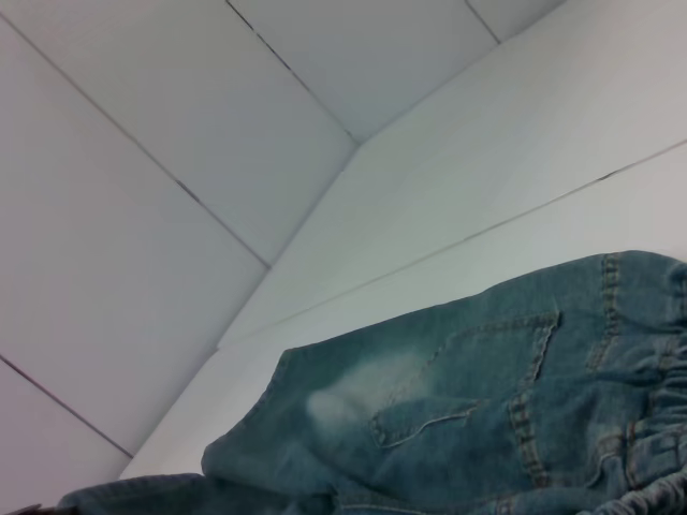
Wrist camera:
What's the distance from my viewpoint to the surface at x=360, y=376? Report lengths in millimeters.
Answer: 569
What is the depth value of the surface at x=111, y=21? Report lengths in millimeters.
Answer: 1097
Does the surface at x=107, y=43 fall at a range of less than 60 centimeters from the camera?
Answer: no
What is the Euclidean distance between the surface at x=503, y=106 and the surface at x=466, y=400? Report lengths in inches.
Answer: 21.9
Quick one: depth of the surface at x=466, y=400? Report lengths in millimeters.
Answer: 374
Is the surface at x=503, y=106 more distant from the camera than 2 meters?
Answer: no
